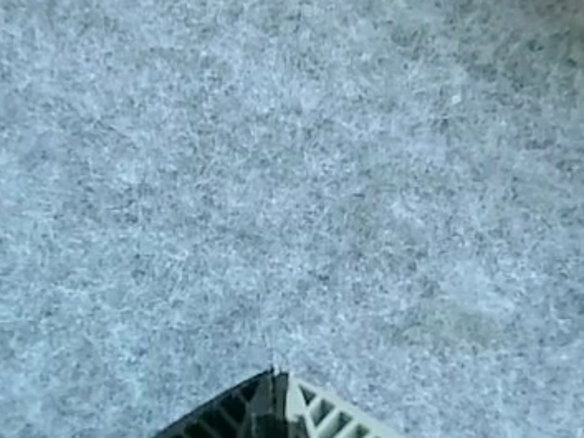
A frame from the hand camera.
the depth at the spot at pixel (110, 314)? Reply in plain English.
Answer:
The depth is 12.1 cm.
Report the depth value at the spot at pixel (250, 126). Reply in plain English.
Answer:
Looks like 12.7 cm.
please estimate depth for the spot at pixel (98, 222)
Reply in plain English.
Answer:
12.3 cm from the camera.
